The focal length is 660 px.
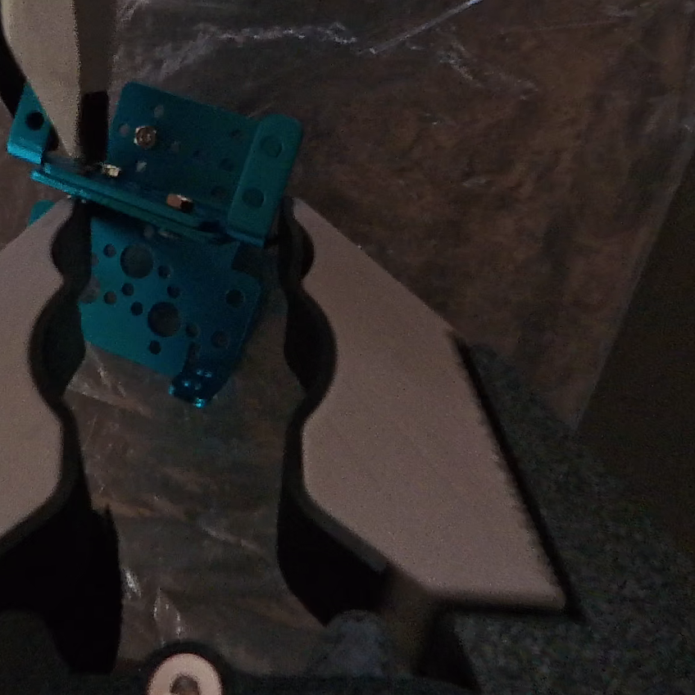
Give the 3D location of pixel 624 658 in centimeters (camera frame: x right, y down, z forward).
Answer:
(2.2, 2.6, 6.9)

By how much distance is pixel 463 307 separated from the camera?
0.151m

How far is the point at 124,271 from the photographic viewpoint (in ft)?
0.448

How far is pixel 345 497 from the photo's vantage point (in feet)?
0.249

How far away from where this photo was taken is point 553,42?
0.157 metres

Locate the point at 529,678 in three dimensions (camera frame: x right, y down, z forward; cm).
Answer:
(1.4, 2.7, 6.5)

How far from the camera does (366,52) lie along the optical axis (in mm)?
159

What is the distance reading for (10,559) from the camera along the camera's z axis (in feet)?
0.206

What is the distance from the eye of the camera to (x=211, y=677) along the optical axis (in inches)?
2.25

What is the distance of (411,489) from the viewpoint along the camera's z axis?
3.09 inches

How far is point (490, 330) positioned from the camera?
150mm
